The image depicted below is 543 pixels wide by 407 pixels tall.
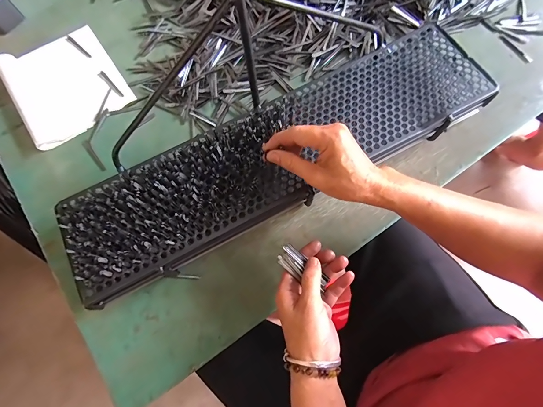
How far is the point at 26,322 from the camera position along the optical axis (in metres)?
1.05

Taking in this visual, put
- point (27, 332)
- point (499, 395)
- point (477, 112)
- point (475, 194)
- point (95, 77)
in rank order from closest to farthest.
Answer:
1. point (499, 395)
2. point (477, 112)
3. point (95, 77)
4. point (27, 332)
5. point (475, 194)

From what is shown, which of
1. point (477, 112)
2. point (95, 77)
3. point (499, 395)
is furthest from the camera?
point (95, 77)

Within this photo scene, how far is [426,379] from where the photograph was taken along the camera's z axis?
316 millimetres

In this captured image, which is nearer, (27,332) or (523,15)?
(523,15)

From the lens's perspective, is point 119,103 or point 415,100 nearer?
point 415,100

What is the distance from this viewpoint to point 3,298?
3.438 feet

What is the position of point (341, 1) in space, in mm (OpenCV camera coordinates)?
(125, -362, 516)

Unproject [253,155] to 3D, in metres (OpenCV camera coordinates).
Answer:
(-0.023, -0.061, 0.365)

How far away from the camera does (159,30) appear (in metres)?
0.53

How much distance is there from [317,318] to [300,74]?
1.300 ft

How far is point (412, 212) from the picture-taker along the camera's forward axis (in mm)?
308

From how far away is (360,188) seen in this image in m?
0.30

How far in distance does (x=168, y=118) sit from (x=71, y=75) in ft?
0.64

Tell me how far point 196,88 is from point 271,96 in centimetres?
12.5

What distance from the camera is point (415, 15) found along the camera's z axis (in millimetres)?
509

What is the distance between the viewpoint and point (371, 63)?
0.43m

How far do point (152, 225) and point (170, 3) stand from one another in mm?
452

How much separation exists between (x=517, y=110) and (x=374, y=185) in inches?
14.20

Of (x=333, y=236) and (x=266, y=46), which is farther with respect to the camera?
(x=266, y=46)

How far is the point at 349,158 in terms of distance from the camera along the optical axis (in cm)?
29.0

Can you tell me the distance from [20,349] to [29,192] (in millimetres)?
921

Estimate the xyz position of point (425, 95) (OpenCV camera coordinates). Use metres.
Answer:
(0.218, -0.153, 0.408)
